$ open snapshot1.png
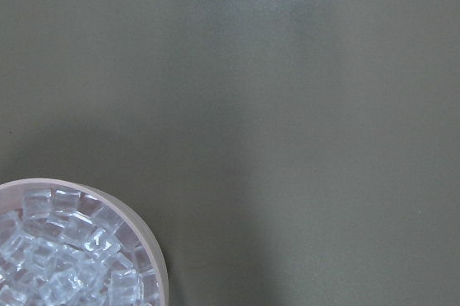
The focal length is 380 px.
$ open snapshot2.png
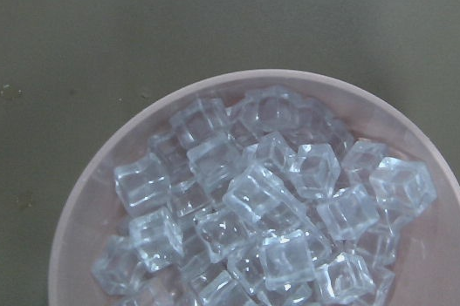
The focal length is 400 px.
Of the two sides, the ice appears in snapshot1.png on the left.
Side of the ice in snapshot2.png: left.
